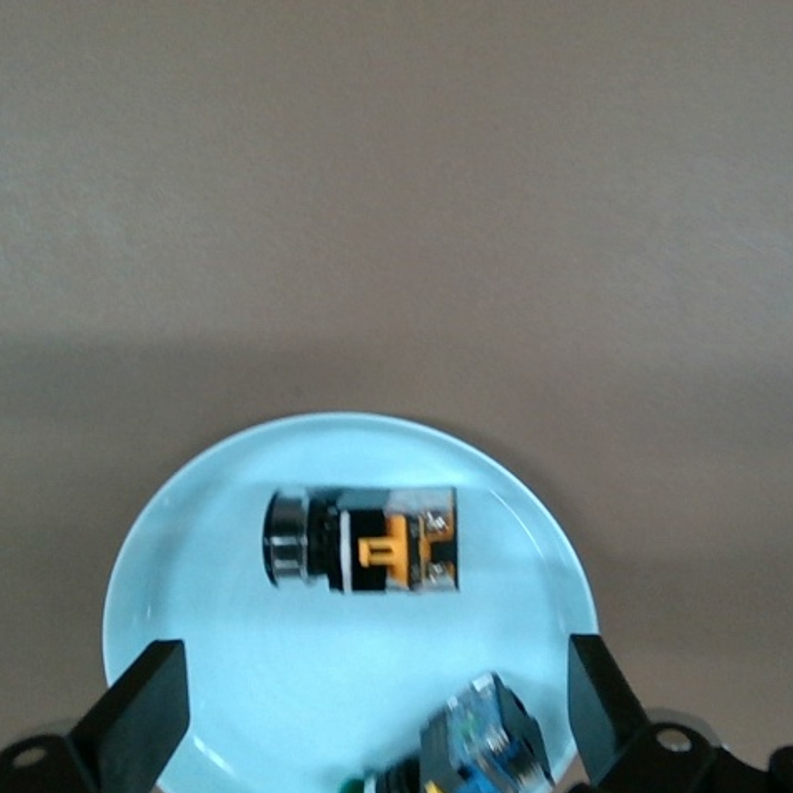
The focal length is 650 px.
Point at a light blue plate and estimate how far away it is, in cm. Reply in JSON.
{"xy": [315, 685], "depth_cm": 25.7}
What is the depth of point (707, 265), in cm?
23.1
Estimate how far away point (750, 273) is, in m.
0.231
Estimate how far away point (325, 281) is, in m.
0.236
